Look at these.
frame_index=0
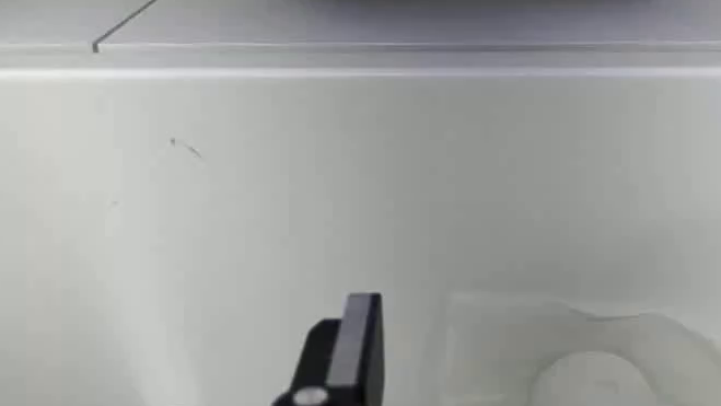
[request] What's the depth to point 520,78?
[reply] 39.2 cm
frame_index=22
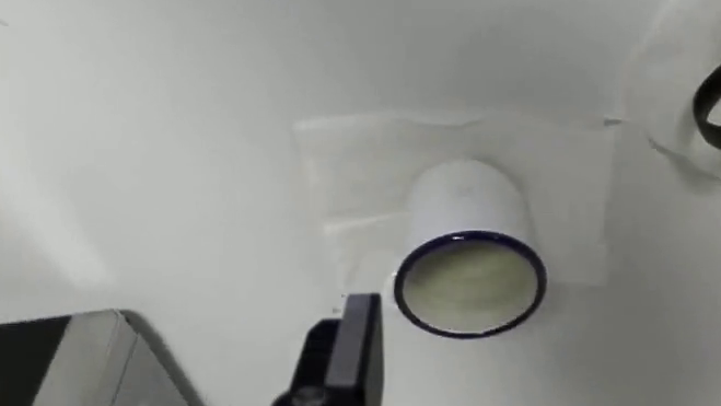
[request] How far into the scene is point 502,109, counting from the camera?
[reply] 45.4 cm
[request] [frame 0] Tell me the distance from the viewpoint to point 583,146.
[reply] 40.6 cm
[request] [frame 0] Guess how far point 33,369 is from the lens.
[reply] 52.2 cm
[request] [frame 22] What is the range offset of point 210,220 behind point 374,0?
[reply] 11.4 cm
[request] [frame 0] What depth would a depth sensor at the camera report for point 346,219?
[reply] 44.3 cm
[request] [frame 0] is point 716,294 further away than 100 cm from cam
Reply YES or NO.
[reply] NO
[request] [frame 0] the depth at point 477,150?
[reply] 41.3 cm
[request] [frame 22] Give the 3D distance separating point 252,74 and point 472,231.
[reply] 15.9 cm
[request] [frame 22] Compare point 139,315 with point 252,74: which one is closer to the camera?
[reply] point 252,74
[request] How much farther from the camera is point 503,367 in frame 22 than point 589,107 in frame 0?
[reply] 22.6 cm
